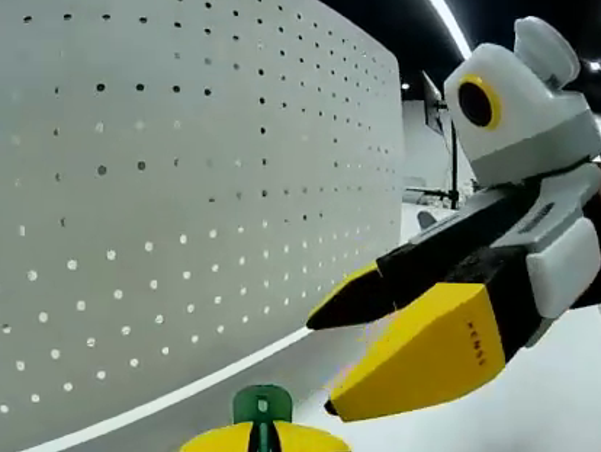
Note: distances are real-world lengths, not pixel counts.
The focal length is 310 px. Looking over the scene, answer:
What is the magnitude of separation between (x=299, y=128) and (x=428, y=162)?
17.046ft

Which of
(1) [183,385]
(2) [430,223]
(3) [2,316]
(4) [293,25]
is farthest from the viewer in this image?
(2) [430,223]

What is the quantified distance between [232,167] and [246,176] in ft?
0.05

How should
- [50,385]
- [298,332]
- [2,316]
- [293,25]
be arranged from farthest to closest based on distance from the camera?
[298,332] → [293,25] → [50,385] → [2,316]

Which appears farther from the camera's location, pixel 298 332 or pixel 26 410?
pixel 298 332

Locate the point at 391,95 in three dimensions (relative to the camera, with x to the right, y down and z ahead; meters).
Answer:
(0.138, -0.197, 0.416)

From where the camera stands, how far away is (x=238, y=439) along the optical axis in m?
0.08

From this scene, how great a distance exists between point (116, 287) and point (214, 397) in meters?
0.12

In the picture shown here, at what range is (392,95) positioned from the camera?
42.0 centimetres

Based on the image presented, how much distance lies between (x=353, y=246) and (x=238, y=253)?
0.18m

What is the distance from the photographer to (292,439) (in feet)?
0.26

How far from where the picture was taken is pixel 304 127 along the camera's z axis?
0.908 feet

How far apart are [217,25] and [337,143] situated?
173 millimetres

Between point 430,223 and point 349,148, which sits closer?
point 349,148

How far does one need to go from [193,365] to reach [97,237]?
0.411ft

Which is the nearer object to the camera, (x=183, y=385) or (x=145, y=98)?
(x=145, y=98)

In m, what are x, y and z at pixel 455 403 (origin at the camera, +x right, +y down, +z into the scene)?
(0.135, 0.137, 0.200)

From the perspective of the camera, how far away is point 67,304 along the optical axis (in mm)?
136

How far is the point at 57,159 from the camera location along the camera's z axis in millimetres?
126

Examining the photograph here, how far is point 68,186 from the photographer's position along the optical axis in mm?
134

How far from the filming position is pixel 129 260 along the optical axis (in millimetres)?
167

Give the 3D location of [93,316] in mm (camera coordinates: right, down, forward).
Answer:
(-125, 51, 149)

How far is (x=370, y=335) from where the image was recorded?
319 millimetres
